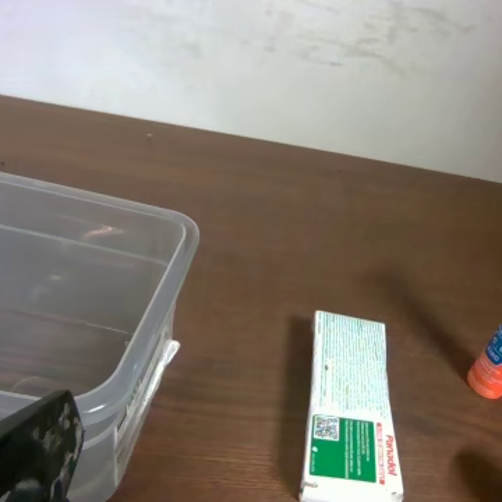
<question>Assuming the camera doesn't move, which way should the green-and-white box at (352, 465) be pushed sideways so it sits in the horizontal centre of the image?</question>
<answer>left</answer>
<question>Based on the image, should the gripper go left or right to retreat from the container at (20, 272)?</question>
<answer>right</answer>
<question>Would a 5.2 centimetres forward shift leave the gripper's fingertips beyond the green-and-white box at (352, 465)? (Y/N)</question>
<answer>N</answer>
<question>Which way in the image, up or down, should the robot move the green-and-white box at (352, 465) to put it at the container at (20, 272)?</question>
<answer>up</answer>
